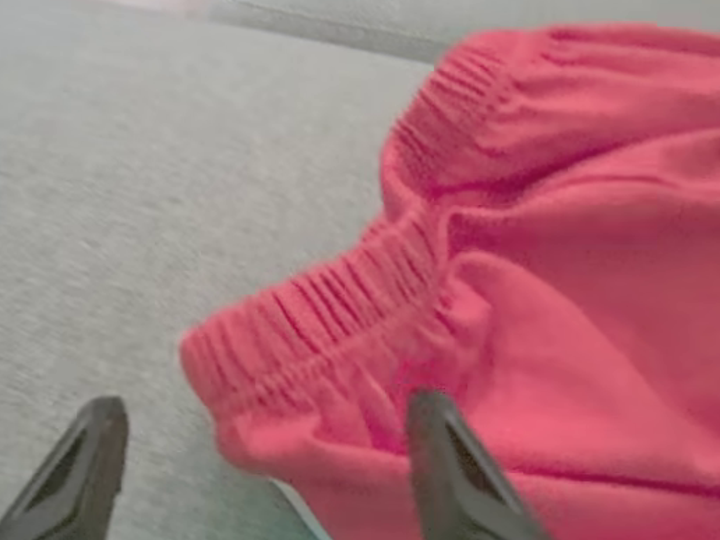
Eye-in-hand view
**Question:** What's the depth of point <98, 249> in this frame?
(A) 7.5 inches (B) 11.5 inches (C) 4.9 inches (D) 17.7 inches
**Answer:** A

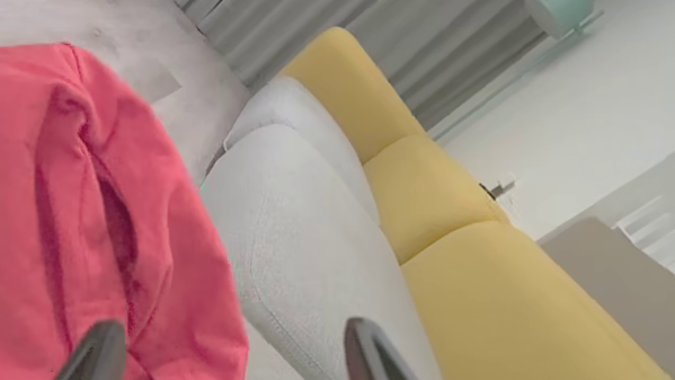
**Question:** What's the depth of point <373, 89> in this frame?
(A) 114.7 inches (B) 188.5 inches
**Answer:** A

